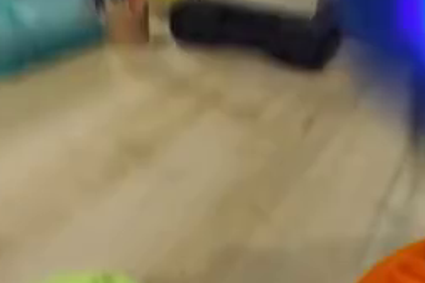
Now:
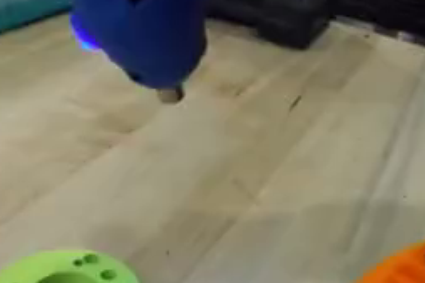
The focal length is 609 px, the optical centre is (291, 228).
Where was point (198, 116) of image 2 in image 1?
[213, 141]
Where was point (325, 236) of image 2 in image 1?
[336, 254]
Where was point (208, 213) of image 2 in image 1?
[222, 234]
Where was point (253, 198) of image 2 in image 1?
[266, 218]
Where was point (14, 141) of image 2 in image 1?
[37, 170]
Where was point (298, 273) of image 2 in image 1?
out of view
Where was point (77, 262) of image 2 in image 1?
out of view
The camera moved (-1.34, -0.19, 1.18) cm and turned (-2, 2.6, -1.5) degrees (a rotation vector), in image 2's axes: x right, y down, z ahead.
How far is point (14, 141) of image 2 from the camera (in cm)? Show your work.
Match in image 1: (37, 170)
Lens distortion: small
Corrected for the turn = (37, 170) rotated by (2, -2.6, 1.5) degrees = (5, 140)
Parallax in x = 5 - 14 = -9 px, too small to triangulate
Depth by eye ≈ 51.2 cm
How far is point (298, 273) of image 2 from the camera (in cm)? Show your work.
Match in image 1: out of view, so can't triangulate
Depth by eye ≈ 43.4 cm
